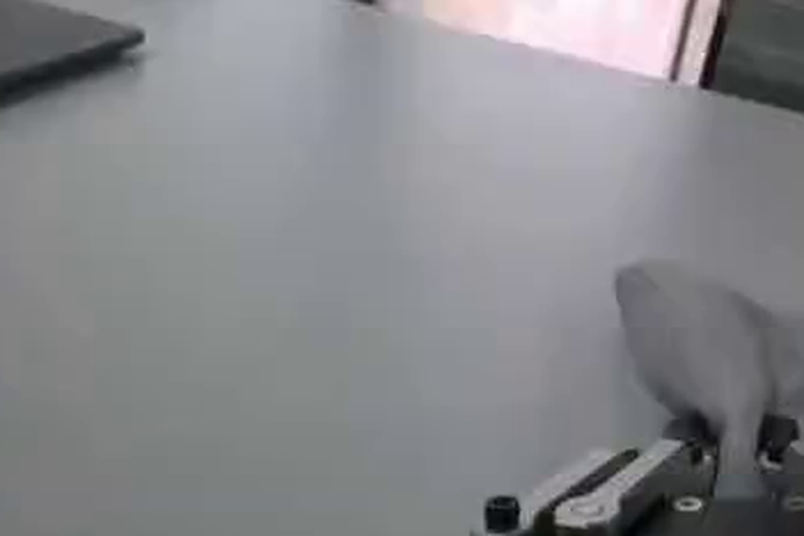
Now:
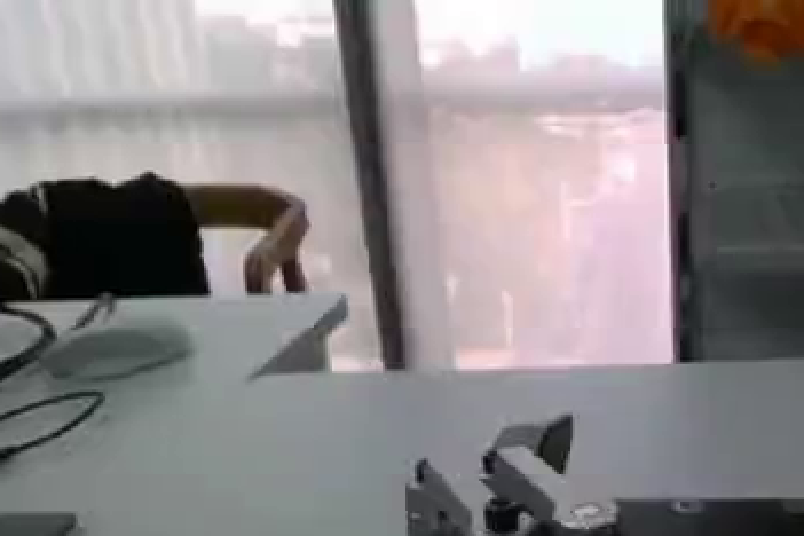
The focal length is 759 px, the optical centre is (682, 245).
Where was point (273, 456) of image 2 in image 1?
[336, 53]
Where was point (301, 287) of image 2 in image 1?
out of view
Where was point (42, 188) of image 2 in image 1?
out of view
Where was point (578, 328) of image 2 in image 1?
hidden
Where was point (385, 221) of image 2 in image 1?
out of view
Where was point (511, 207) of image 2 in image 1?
out of view
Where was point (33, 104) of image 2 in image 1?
out of view
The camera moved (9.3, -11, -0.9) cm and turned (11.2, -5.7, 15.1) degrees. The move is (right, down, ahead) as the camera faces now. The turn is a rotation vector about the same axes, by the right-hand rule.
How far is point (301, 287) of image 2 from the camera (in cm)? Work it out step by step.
Match in image 1: out of view, so can't triangulate
Depth ~ 146.3 cm
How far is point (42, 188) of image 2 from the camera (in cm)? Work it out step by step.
Match in image 1: out of view, so can't triangulate
Depth ~ 144.0 cm
